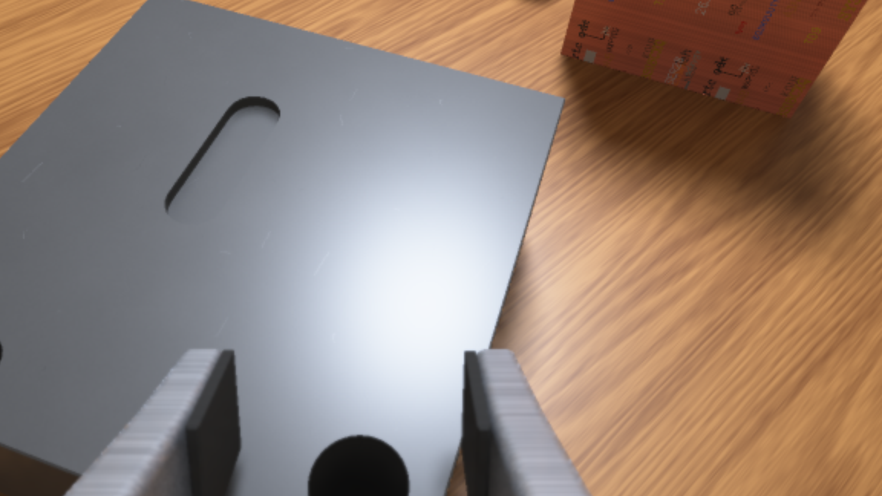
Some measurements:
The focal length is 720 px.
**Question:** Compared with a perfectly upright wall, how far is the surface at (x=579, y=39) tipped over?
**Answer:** 0 deg

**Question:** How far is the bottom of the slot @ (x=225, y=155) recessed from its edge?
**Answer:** 4mm

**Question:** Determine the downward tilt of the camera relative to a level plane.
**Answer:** 55 deg

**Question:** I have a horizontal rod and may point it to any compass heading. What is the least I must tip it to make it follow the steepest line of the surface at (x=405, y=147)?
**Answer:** 0 deg

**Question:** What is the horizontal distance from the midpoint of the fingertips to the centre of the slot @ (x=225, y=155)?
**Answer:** 84mm

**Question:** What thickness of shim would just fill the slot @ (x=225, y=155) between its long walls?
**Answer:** 16mm

